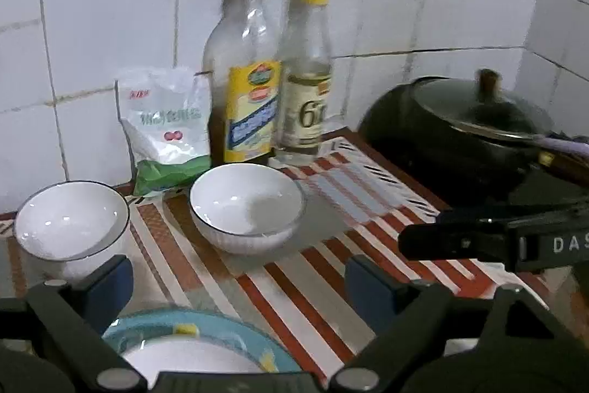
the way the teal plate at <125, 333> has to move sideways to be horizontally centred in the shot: right.
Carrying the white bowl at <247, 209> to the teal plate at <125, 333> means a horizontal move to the left in the frame.
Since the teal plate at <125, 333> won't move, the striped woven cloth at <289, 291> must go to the left in the image to meet it.
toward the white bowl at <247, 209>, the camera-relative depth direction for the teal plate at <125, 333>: farther
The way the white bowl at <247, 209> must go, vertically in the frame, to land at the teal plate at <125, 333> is down.
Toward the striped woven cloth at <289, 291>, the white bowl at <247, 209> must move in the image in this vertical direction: down.
